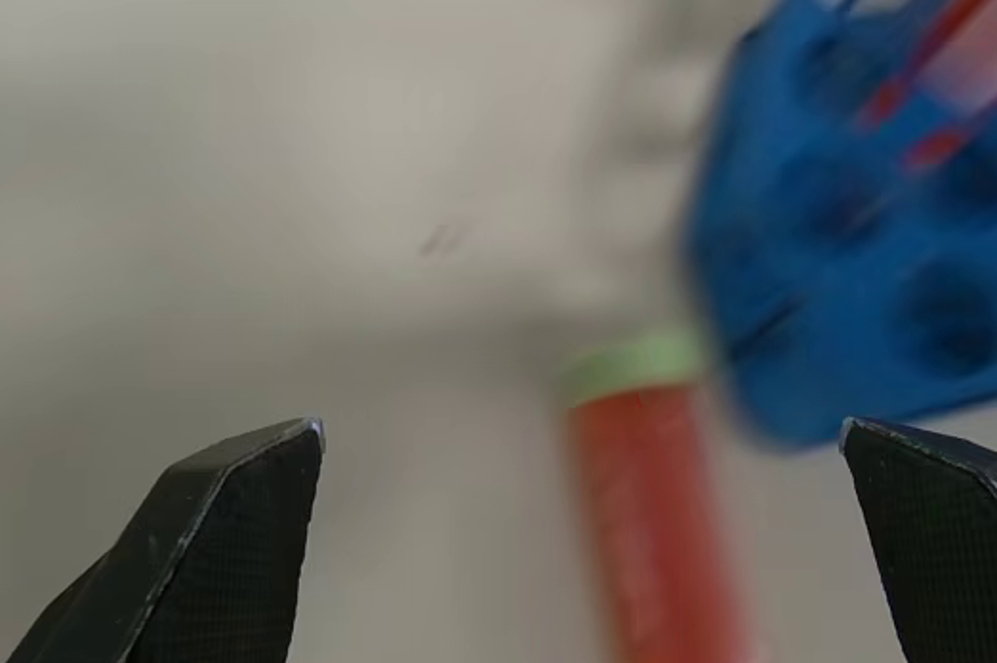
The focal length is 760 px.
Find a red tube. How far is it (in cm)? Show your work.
Pixel: (677, 608)
Edges: (604, 601), (733, 575)
Size in pixels = sqrt((733 - 604)^2 + (601 - 575)^2) = 132 px
Actual size ≈ 2.9 cm
Depth = focal length * actual size / size in pixels = 760 * 2.9 / 132 = 16.7 cm
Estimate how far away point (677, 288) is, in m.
0.205
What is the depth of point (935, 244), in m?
0.172
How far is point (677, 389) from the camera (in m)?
0.177
